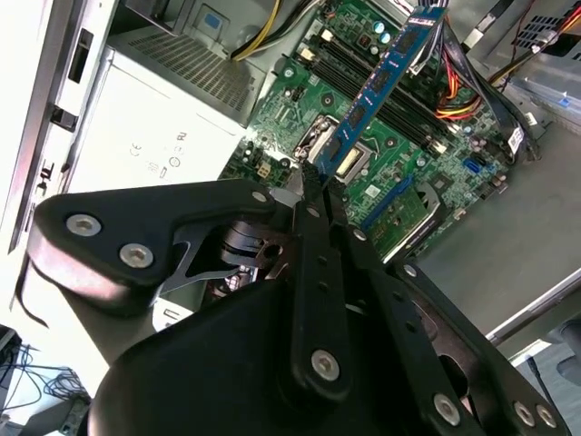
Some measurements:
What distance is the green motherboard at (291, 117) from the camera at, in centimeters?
33.9
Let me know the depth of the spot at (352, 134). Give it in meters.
0.157
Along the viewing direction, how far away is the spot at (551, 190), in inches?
12.2
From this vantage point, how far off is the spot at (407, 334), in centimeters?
8.1
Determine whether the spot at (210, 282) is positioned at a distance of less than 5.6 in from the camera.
no
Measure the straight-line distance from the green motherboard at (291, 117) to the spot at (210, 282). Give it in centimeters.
16.8
